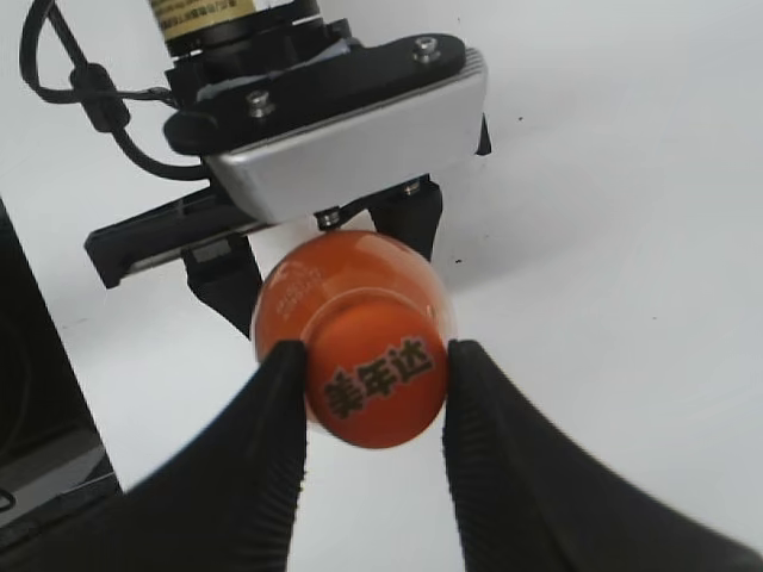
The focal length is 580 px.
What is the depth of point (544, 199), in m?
0.355
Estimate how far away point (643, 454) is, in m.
0.368
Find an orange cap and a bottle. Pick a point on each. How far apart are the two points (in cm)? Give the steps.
Orange cap: at (377, 356), depth ≈ 11.0 cm
Bottle: at (366, 306), depth ≈ 11.3 cm
Difference in the image plane ≈ 0.9 cm
Depth difference = 11.3 − 11.0 = 0.3 cm
Distance = √(difference in the image plane² + depth difference²) = √(0.9² + 0.3²) = 0.9 cm
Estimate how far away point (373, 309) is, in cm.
11.3
